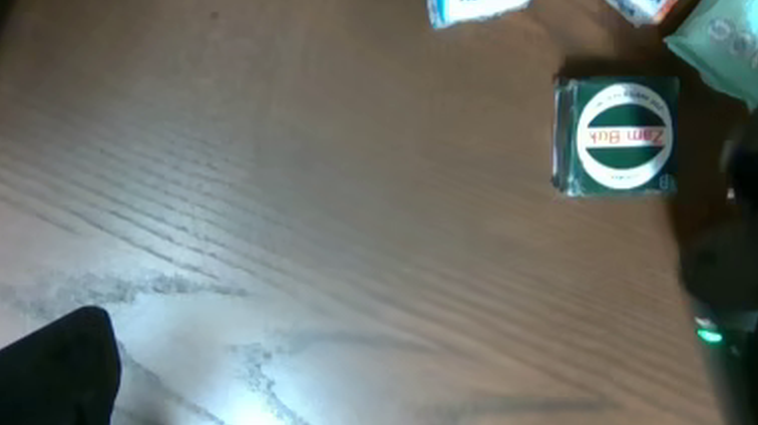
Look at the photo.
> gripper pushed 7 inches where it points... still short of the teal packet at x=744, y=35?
yes
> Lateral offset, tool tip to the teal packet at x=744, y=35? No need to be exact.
For the fingers to line up with the teal packet at x=744, y=35, the hand should shift 7 inches to the right.
